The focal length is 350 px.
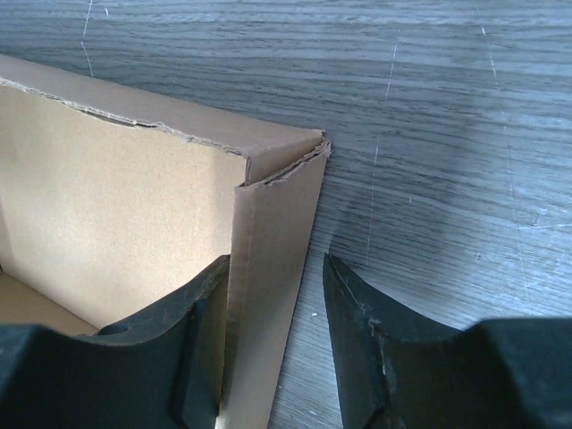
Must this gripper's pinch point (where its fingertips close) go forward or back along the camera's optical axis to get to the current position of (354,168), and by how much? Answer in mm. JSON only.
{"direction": "back", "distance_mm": 19}

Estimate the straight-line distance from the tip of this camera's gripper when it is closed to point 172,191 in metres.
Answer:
0.06

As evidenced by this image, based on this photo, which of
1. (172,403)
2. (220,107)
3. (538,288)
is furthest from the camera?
(220,107)

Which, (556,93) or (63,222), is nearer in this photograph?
(556,93)

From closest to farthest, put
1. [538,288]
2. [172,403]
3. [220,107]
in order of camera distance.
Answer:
[172,403]
[538,288]
[220,107]

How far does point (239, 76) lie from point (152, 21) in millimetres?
48

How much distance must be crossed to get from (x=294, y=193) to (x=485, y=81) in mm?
66

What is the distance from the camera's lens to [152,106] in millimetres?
132

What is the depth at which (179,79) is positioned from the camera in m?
0.15

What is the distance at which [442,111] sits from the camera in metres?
0.11

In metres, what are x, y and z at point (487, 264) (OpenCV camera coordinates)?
(0.072, 0.016, 0.121)

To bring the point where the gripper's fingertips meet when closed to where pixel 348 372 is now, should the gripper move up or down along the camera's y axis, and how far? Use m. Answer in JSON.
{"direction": "down", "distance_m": 0.023}

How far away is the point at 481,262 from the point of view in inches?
4.80

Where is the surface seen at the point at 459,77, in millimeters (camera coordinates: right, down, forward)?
(54, -43, 106)

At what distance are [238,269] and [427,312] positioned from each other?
0.274 ft

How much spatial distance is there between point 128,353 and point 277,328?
95 millimetres

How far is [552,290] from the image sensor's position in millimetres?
115

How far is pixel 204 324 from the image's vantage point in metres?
0.09

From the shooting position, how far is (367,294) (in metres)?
0.10

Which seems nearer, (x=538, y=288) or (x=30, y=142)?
(x=538, y=288)

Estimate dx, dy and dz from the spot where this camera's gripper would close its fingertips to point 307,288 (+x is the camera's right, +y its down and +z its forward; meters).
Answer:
(0.014, 0.014, 0.010)

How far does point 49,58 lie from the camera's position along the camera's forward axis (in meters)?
0.18

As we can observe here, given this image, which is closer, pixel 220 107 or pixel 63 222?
pixel 220 107

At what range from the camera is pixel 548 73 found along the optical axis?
0.10 metres

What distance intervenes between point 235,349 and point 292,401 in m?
0.10

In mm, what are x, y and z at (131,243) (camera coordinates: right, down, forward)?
(-84, 14, 198)

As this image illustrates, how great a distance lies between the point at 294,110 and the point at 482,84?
62 millimetres
